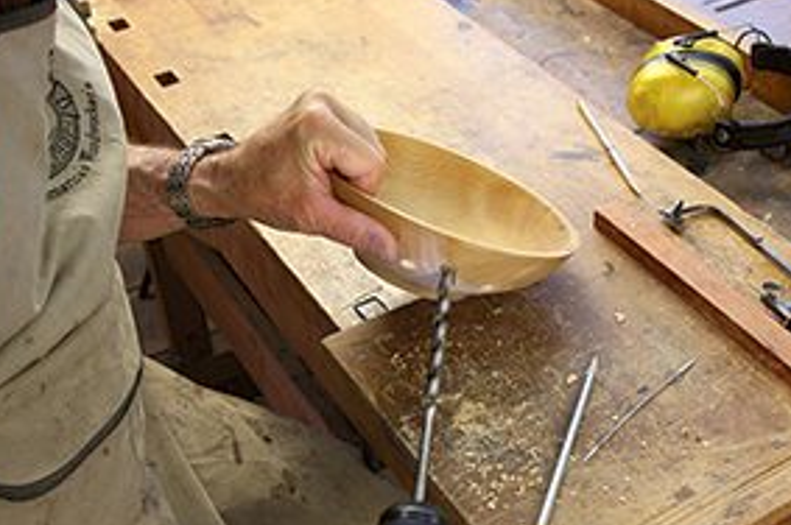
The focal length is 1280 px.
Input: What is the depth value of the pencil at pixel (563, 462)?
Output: I'd say 77.9 cm.
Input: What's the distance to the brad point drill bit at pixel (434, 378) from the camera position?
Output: Estimated at 82.2 cm.
